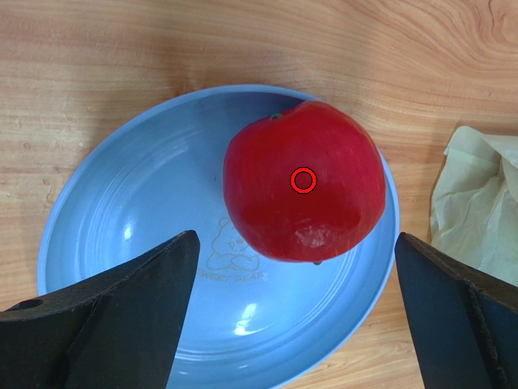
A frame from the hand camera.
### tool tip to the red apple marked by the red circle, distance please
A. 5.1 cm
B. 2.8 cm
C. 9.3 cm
B

